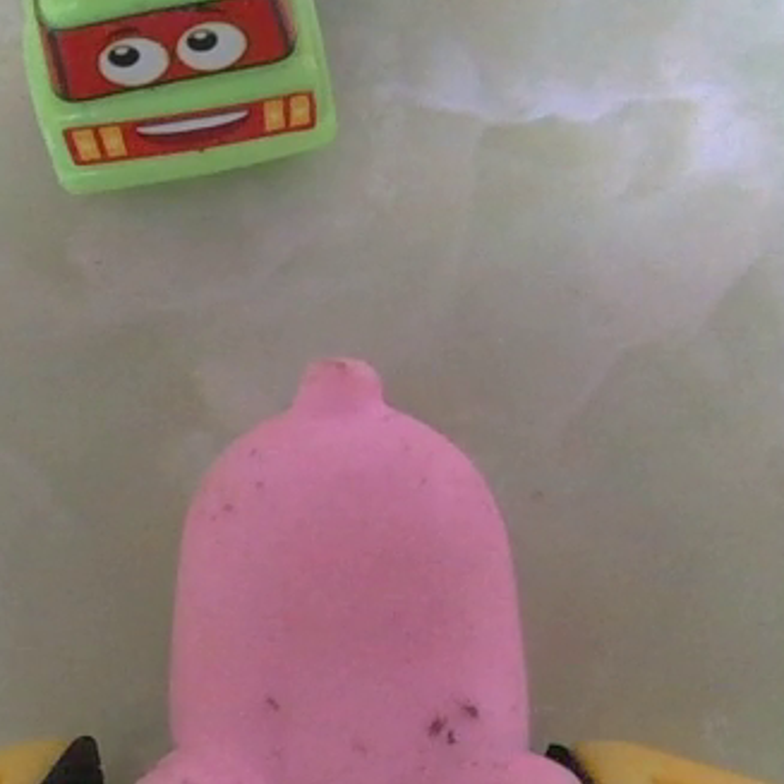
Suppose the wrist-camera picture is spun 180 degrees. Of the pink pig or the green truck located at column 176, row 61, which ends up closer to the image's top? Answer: the pink pig
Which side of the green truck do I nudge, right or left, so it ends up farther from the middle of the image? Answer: right
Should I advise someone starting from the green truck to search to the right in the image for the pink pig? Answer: yes
